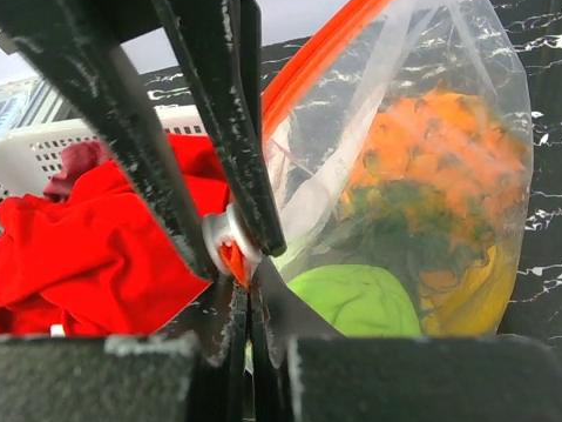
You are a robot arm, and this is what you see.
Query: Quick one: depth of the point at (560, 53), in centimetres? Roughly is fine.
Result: ~48 centimetres
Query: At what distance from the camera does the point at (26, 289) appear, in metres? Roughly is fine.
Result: ~0.34 metres
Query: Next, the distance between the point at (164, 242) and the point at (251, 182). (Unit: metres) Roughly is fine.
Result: ~0.24 metres
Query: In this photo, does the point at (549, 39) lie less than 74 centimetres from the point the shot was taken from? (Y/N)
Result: Y
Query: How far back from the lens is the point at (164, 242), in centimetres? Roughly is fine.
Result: ~33 centimetres
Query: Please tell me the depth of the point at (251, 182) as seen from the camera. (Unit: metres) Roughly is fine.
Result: ~0.10 metres
